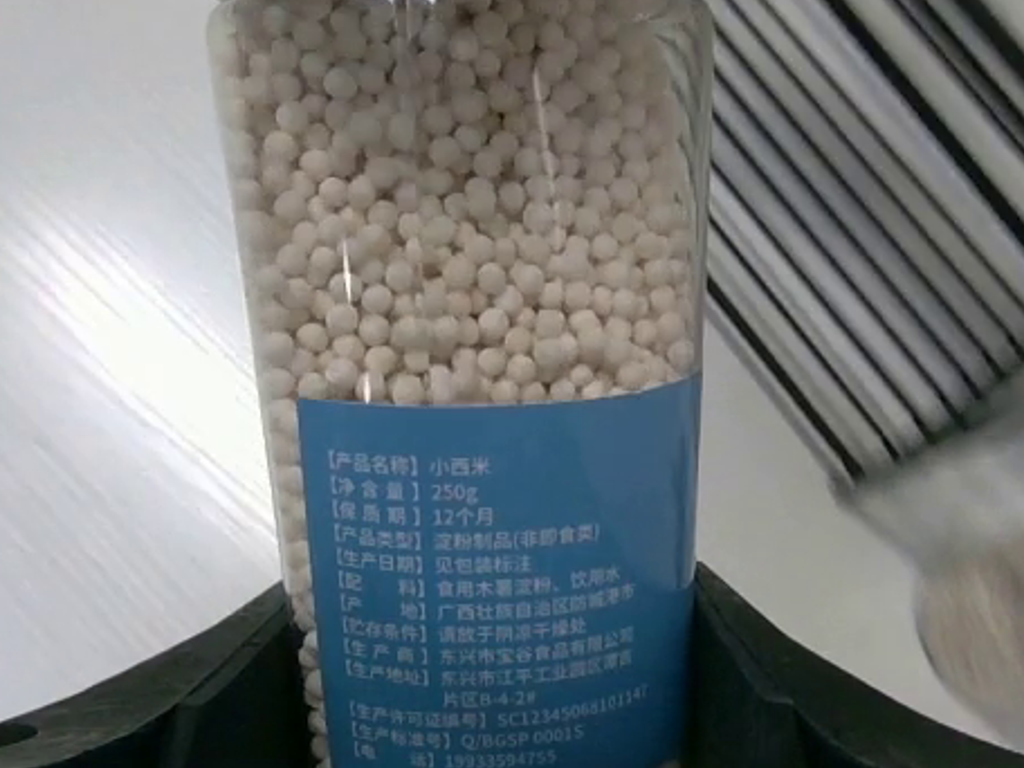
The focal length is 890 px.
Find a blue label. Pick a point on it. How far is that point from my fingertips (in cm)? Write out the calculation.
Where the fingertips would meet: pixel (508, 578), depth ≈ 14.9 cm
Blue label: pixel (501, 551), depth ≈ 9.5 cm
Ahead = object depth - fingertip depth = 9.5 - 14.9 = -5.4 cm
Right of the fingertips ≈ 0.1 cm
Down from the fingertips ≈ -1.0 cm
Total distance = sqrt(ahead^2 + right^2 + down^2) = sqrt((-5.4)^2 + 0.1^2 + (-1.0)^2) = 5.5 cm
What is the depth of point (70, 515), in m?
0.28
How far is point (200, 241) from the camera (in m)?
0.31
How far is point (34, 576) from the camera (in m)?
0.28
